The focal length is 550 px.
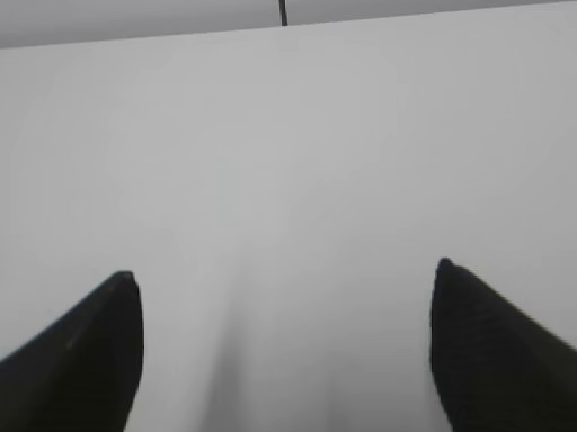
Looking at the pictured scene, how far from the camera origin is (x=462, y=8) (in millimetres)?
356

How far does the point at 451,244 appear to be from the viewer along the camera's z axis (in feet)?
0.69

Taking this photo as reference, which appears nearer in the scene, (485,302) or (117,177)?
(485,302)

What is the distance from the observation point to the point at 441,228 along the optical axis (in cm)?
21.6

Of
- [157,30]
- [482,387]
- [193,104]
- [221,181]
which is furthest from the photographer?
[157,30]

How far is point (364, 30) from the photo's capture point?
0.33 metres

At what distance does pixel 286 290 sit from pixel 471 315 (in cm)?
11.1

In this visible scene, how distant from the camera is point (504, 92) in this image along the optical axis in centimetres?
27.1

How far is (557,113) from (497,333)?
0.652ft

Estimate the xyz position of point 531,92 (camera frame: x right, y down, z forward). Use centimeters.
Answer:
(11.8, -6.0, 26.8)

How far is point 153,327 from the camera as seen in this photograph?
0.657 feet

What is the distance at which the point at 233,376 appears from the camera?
184 mm

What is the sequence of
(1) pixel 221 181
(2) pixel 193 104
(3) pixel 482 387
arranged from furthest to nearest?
(2) pixel 193 104 > (1) pixel 221 181 > (3) pixel 482 387

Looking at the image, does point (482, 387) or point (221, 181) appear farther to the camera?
point (221, 181)

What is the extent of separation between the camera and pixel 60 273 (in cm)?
22.3

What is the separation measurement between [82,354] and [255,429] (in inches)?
3.72

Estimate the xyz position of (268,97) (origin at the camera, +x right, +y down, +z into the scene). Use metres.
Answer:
(-0.011, -0.064, 0.293)

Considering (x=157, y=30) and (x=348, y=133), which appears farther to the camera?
(x=157, y=30)

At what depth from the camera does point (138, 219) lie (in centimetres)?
23.9

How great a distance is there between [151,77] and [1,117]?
0.277ft

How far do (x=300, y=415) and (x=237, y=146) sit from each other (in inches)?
5.36

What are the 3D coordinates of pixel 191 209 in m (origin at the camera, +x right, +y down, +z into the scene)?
(-0.042, -0.003, 0.240)

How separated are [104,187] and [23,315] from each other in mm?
70
